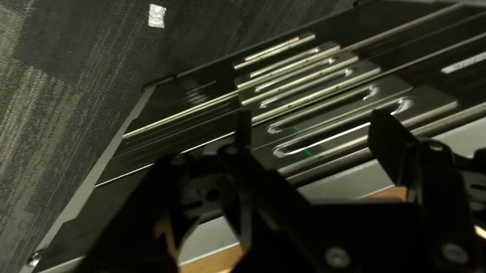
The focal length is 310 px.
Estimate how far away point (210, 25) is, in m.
1.104
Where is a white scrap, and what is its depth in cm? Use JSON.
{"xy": [156, 16], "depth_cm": 107.8}
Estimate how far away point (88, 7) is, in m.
1.048
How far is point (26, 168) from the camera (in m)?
1.207
